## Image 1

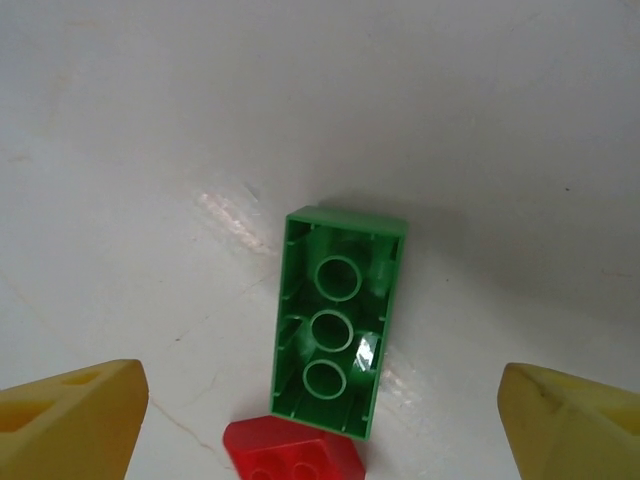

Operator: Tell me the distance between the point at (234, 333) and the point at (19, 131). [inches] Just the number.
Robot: 4.5
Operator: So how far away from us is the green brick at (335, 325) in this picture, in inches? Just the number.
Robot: 4.6
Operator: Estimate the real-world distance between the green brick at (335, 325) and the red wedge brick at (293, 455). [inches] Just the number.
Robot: 1.9
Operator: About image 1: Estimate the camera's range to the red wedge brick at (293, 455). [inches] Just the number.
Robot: 5.0
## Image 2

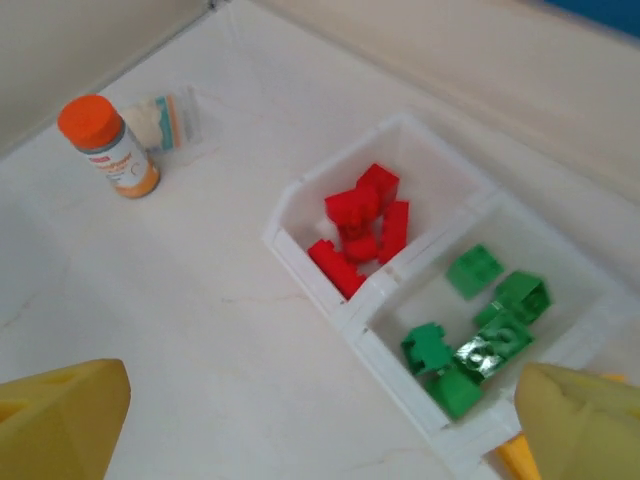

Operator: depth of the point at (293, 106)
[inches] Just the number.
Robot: 19.4
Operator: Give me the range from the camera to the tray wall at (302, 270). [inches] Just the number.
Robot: 13.9
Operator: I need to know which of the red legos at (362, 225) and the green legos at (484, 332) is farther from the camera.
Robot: red legos
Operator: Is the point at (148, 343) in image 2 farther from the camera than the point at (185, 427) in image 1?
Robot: Yep
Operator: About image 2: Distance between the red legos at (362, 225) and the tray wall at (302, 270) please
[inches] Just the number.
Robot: 3.0
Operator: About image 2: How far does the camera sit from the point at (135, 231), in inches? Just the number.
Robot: 16.9
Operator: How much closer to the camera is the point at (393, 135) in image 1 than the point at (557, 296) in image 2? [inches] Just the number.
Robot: 8.9
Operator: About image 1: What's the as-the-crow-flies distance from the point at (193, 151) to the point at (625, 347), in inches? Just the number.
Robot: 5.7
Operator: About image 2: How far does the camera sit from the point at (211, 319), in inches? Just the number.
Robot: 14.9
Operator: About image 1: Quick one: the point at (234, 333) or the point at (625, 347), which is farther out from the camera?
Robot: point at (234, 333)
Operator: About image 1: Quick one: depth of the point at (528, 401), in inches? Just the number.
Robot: 3.2
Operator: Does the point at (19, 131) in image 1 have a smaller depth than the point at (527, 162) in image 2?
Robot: Yep
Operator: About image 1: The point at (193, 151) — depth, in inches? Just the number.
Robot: 5.2
